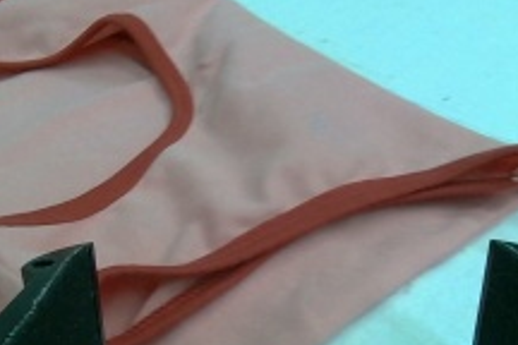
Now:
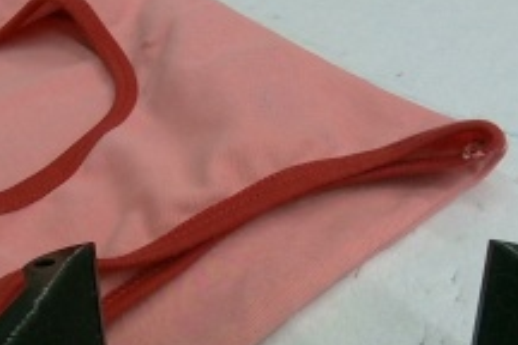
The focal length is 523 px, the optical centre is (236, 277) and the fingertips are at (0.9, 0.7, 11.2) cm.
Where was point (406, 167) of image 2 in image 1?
[456, 188]
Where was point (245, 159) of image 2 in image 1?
[300, 176]
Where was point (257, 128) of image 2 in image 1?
[311, 147]
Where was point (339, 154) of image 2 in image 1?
[390, 174]
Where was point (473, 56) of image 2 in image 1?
out of view
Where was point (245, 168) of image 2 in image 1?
[300, 185]
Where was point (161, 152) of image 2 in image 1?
[219, 167]
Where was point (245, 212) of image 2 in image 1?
[300, 226]
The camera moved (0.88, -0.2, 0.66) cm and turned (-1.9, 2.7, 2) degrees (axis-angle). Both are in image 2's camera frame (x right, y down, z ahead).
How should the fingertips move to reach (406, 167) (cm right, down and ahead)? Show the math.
In image 1: (456, 188)
Lens distortion: small
With the camera's turn undone = (456, 188) rotated by (1.9, -2.7, -2) degrees = (425, 165)
Parallax in x = 425 − 406 = 19 px
Pixels from centre = 425 − 236 = 189 px
Depth = (focal length × move right − pixels from centre × move ahead) ÷ parallax = (523 × 0.88 − 189 × 0.66) ÷ 19 = (460.24 − 124.74) ÷ 19 = 335.5 ÷ 19 = 17.7 cm
Right of the camera = (x − centre x) × depth ÷ focal length = (406 − 236) × 17.7 ÷ 523 = 5.8 cm
Down from the camera = (y − centre y) × depth ÷ focal length = (167 − 277) × 17.7 ÷ 523 = -3.7 cm
From the fingertips = (right, down, depth) − fingertips = (5.8, -3.7, 17.7) − (0.9, 0.7, 11.2) = (4.9, -4.4, 6.5) cm
Between the fingers? no
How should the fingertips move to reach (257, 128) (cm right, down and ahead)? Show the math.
In image 1: (311, 147)
Lens distortion: small
With the camera's turn undone = (311, 147) rotated by (1.9, -2.7, -2) degrees = (282, 127)
Parallax in x = 282 − 257 = 25 px
Pixels from centre = 282 − 236 = 46 px
Depth = (focal length × move right − pixels from centre × move ahead) ÷ parallax = (523 × 0.88 − 46 × 0.66) ÷ 25 = (460.24 − 30.36) ÷ 25 = 429.88 ÷ 25 = 17.2 cm
Right of the camera = (x − centre x) × depth ÷ focal length = (257 − 236) × 17.2 ÷ 523 = 0.7 cm
Down from the camera = (y − centre y) × depth ÷ focal length = (128 − 277) × 17.2 ÷ 523 = -4.9 cm
From the fingertips = (right, down, depth) − fingertips = (0.7, -4.9, 17.2) − (0.9, 0.7, 11.2) = (-0.2, -5.6, 6.0) cm
Between the fingers? no
